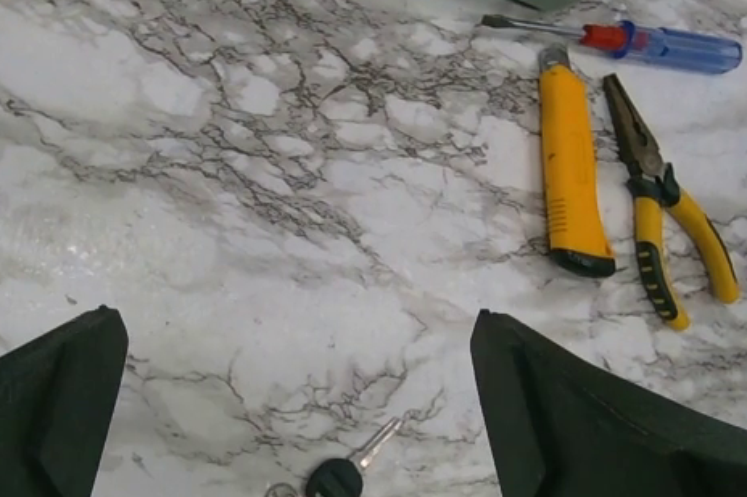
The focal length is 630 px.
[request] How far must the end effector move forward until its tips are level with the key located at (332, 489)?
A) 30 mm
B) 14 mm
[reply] A
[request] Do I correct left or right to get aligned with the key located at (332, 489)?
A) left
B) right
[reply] B
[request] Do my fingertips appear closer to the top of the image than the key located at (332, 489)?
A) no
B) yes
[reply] B
